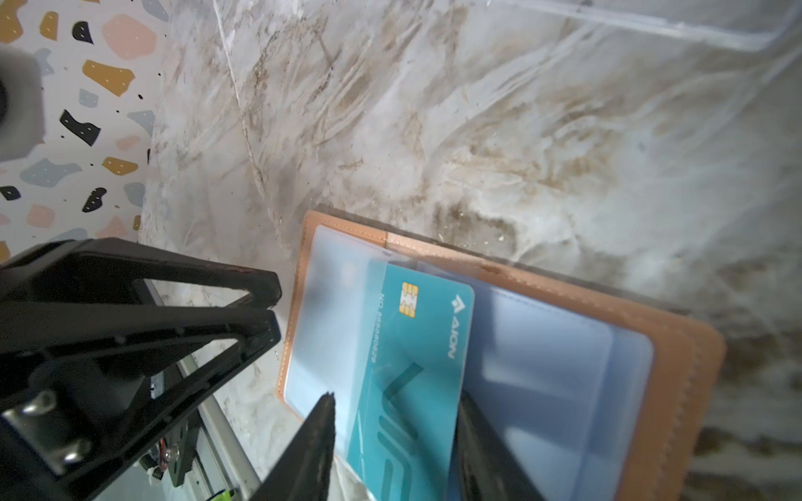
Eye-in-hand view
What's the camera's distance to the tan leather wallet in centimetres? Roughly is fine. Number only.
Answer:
7
